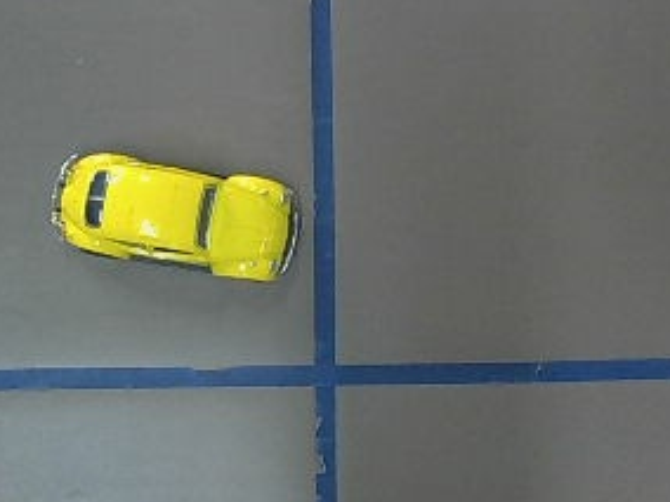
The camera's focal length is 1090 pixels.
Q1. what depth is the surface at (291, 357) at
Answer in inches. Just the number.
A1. 20.4

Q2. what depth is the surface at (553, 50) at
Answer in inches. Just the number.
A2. 21.0

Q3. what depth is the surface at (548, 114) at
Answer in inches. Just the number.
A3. 20.9

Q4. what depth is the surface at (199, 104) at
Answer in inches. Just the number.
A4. 20.6

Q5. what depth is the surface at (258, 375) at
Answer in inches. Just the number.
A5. 20.4

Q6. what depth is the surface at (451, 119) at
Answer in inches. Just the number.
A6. 20.8

